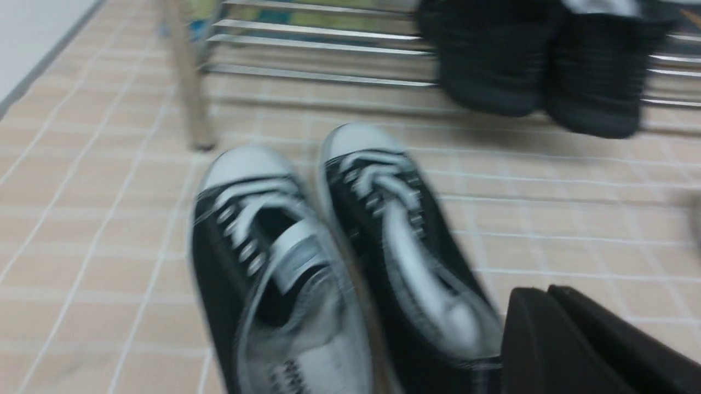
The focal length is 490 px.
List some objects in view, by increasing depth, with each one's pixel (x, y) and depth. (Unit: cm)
- black and white sneaker: [280, 300], 25.4 cm
- black and white sneaker: [443, 333], 26.7 cm
- black shoe: [597, 73], 37.8 cm
- black shoe: [492, 54], 38.9 cm

